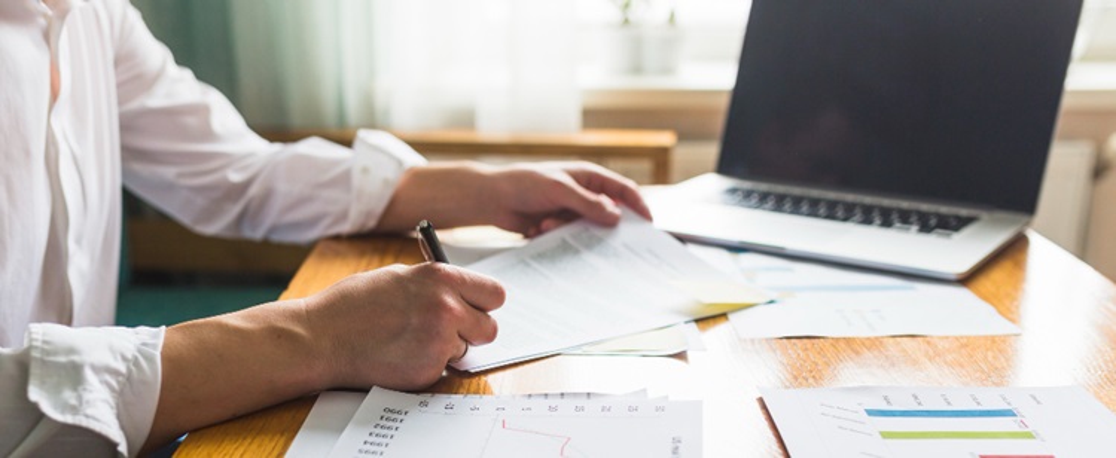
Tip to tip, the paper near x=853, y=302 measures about 0.27m.
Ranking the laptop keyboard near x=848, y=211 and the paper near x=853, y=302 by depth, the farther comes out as the laptop keyboard.
